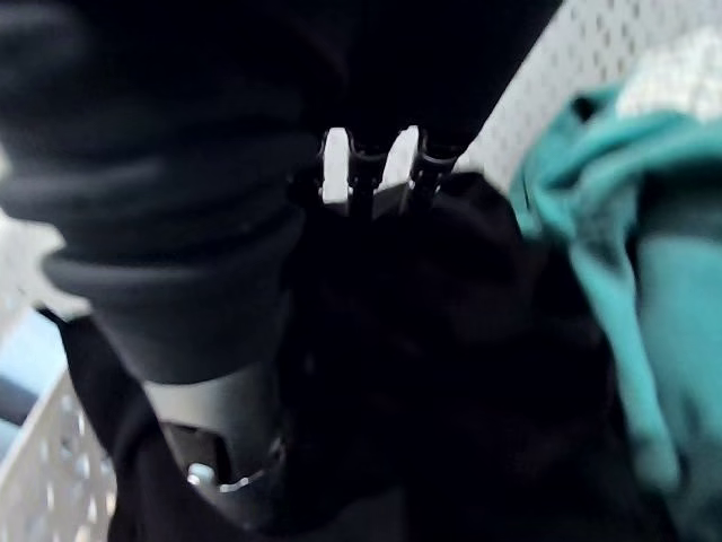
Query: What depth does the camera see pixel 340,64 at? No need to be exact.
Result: 4 cm
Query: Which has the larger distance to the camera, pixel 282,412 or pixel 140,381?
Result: pixel 282,412
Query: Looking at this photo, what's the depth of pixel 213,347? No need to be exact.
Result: 6 cm
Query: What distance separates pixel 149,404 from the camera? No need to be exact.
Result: 13 cm
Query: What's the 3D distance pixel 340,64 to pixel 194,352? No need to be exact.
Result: 5 cm
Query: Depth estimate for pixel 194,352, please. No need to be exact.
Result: 6 cm
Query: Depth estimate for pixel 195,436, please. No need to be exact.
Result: 7 cm
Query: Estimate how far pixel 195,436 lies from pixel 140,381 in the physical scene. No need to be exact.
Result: 2 cm
